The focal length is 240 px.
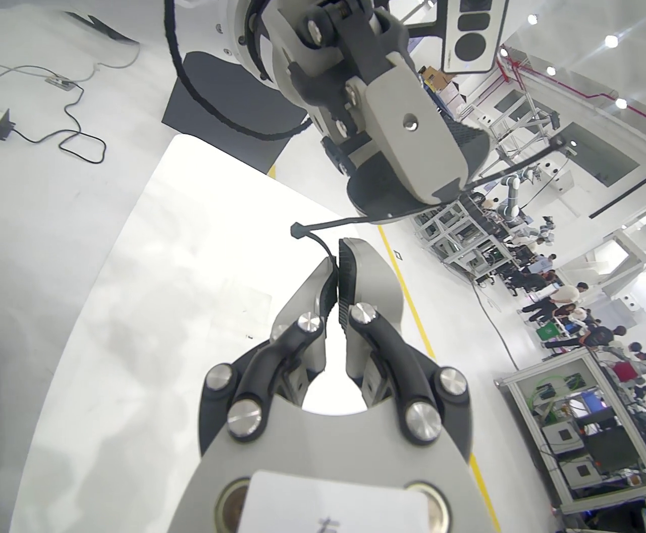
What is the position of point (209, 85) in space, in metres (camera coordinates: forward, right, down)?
(1.340, -0.711, -0.985)

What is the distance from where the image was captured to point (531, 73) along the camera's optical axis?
16.633 feet

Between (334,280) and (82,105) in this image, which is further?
(82,105)

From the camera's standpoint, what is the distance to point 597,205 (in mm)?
4214

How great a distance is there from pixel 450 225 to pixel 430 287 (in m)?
1.224

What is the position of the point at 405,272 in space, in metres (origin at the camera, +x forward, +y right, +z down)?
(2.747, 0.832, 0.198)

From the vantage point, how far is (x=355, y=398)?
1.497ft

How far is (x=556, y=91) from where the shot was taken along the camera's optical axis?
4.770 m

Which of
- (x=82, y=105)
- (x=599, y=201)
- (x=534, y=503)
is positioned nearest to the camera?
(x=82, y=105)

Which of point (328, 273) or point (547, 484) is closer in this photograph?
point (328, 273)

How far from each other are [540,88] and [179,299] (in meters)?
7.515

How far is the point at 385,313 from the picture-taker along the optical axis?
101mm

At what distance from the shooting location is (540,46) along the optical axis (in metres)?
4.616

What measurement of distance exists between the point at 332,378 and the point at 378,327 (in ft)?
1.368

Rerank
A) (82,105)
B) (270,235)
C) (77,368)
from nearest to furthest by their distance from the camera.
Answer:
1. (77,368)
2. (270,235)
3. (82,105)

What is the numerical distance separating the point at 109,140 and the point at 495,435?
3430 mm

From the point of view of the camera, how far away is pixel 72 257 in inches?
32.34

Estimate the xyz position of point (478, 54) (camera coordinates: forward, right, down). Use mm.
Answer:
(141, 89, -122)

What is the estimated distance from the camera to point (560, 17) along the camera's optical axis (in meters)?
3.823

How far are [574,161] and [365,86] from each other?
6.596 meters

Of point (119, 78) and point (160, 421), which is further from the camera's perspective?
point (119, 78)

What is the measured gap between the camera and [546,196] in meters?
4.598

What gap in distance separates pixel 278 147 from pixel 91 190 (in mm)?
1161
